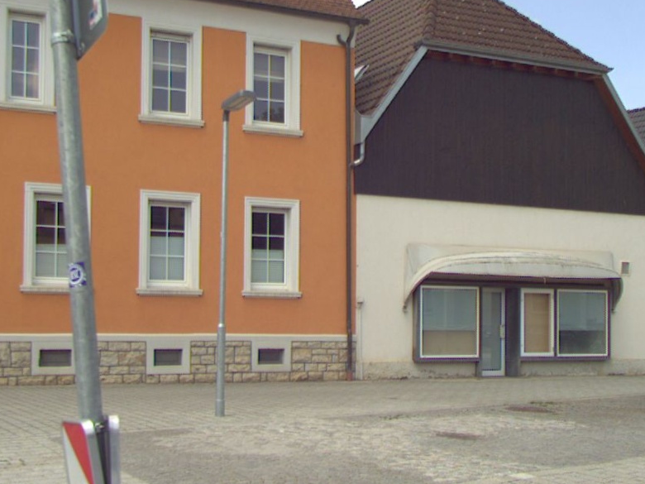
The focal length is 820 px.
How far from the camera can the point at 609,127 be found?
69.6ft

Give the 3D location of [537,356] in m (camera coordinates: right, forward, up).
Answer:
(5.08, 19.60, -2.60)

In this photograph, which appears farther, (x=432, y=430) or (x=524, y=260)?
(x=524, y=260)

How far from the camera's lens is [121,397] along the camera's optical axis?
506 inches

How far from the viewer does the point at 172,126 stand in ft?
54.4

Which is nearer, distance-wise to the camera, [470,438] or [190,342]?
[470,438]

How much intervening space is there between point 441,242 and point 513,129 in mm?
3297

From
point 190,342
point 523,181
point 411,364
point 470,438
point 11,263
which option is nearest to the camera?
point 470,438

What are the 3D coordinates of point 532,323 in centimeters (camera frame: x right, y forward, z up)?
(501, 1991, -191)

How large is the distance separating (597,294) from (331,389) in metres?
8.91

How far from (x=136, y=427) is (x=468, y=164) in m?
11.9

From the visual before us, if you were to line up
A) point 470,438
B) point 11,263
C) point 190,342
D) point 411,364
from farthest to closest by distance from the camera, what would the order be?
point 411,364
point 190,342
point 11,263
point 470,438

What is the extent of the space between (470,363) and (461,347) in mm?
421

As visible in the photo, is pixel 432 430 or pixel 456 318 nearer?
pixel 432 430

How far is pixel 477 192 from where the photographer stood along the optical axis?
1941cm

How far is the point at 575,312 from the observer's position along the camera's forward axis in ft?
66.2

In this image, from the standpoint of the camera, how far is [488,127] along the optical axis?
19769mm

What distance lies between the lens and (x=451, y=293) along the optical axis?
18822 mm

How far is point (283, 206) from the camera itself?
17628mm

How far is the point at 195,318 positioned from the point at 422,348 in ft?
17.0

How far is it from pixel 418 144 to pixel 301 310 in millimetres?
4617

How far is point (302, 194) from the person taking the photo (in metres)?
17.7

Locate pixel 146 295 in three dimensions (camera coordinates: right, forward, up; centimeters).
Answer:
(-350, 1608, -102)
